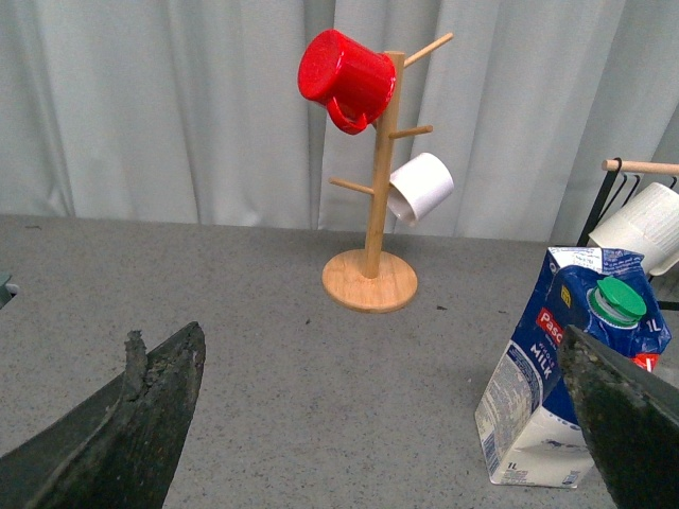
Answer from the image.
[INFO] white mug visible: YES
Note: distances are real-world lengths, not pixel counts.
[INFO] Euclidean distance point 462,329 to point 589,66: 38.7cm
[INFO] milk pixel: 539,358
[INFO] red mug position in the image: 342,73
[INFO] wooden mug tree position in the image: 375,212
